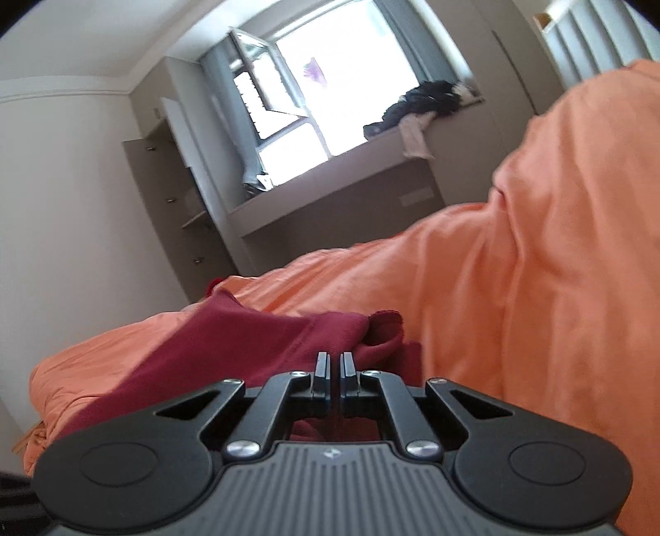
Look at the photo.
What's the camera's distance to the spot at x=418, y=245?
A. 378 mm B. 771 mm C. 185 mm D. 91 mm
A. 378 mm
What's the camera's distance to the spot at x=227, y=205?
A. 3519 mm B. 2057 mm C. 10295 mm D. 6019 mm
B. 2057 mm
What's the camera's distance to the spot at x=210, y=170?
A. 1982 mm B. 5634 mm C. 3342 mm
A. 1982 mm
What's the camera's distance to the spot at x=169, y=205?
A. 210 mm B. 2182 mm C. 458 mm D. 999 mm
B. 2182 mm
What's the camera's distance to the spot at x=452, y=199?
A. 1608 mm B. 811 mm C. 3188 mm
A. 1608 mm
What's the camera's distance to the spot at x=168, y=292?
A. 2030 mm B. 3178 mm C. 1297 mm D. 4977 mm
A. 2030 mm
